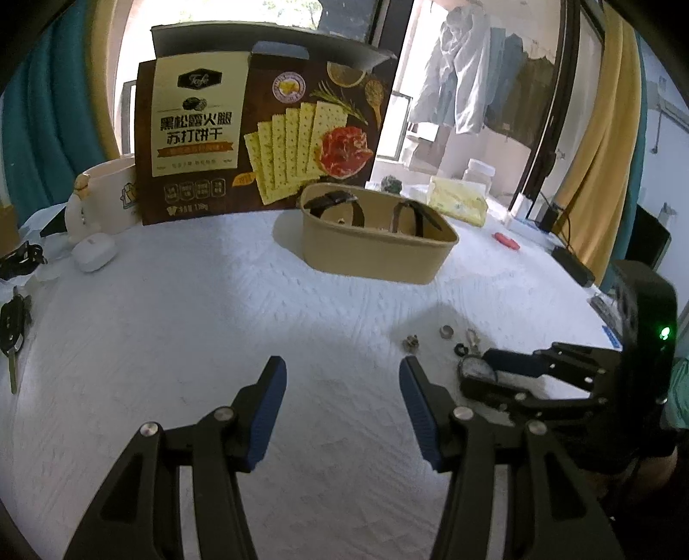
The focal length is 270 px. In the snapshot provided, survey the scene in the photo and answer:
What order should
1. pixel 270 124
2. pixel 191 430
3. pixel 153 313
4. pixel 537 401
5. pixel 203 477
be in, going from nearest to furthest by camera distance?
pixel 203 477 < pixel 191 430 < pixel 537 401 < pixel 153 313 < pixel 270 124

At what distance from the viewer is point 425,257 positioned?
0.244 meters

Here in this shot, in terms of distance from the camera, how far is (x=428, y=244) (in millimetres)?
231

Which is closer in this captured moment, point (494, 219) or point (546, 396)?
point (546, 396)

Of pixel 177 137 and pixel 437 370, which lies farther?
pixel 177 137

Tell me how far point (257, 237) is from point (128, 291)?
0.153 metres

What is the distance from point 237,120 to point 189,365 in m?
0.262

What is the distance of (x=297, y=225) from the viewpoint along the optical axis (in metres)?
0.319

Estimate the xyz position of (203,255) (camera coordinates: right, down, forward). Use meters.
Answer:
(-0.139, -0.039, 0.241)

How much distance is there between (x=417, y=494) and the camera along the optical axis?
0.380ft

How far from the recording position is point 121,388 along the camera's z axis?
0.400ft

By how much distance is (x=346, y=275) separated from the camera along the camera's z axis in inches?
10.17

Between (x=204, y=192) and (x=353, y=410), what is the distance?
0.294 meters

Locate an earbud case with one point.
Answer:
(94,257)

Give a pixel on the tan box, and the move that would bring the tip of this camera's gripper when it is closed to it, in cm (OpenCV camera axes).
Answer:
(375, 250), offset (3.2, -7.5, 10.7)

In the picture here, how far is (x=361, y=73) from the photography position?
25.3cm

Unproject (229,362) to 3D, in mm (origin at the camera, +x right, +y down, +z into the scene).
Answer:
(-74, 45, 162)

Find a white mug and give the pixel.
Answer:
[108, 198]

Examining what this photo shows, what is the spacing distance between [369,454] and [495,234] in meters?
0.460

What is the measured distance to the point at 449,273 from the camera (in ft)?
0.988

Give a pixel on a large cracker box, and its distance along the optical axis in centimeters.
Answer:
(254, 138), 26.4 centimeters
